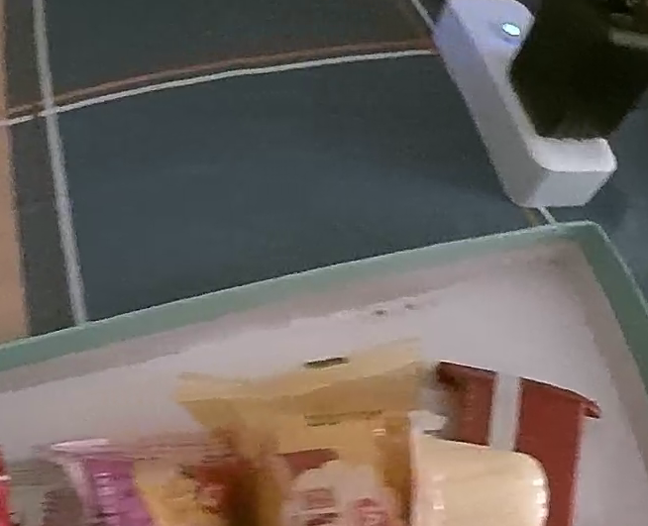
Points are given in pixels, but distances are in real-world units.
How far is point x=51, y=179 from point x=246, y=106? 9.0 centimetres
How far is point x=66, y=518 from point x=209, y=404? 5.4 centimetres
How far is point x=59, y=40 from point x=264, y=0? 10.7 centimetres
